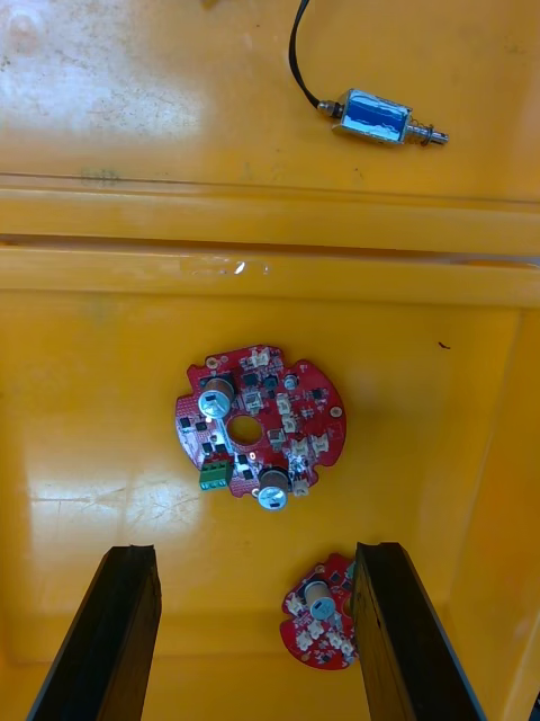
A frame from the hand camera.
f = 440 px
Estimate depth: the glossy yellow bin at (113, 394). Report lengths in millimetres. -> 237 millimetres
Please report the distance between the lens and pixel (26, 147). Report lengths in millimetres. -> 195 millimetres
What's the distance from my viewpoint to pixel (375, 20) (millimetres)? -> 188 millimetres
